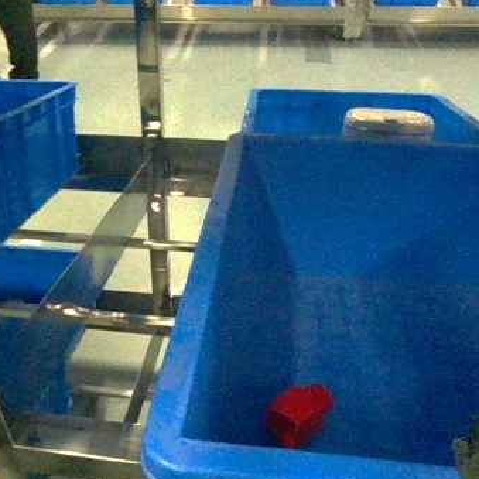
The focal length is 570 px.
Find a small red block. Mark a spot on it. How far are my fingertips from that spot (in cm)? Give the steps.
Where the fingertips would meet: pixel (222, 422), depth ~ 10.1 cm
Small red block: pixel (297, 411), depth ~ 45.3 cm
Forward = object depth - fingertip depth = 45.3 - 10.1 = 35.2 cm
Right of the fingertips ~ 9.1 cm
Down from the fingertips ~ 7.1 cm
Distance = sqrt(forward**2 + right**2 + down**2) = sqrt(35.2**2 + 9.1**2 + 7.1**2) = 37.0 cm
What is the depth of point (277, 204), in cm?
66.6
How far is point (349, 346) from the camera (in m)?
0.593
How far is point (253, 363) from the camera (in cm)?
56.9
